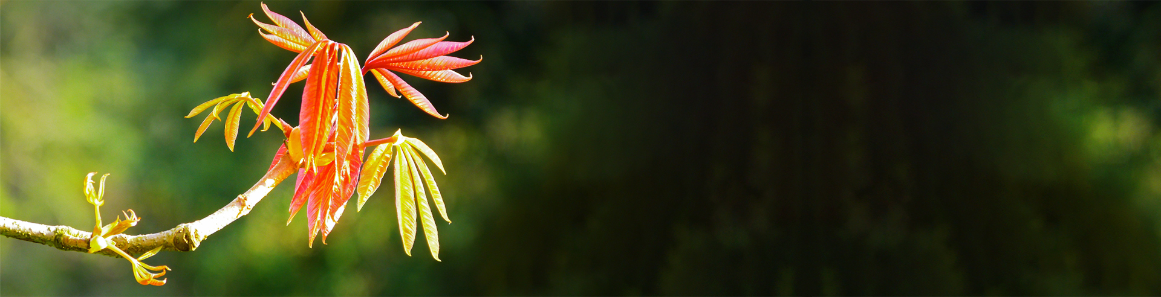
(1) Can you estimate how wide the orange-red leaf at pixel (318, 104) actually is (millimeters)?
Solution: 13 millimeters
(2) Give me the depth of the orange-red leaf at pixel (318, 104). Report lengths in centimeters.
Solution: 34.8 centimeters
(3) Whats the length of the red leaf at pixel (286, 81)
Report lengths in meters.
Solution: 0.051 meters
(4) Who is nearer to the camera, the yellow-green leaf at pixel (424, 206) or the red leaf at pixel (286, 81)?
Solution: The red leaf
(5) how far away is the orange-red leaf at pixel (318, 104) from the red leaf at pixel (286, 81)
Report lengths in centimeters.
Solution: 1.6 centimeters
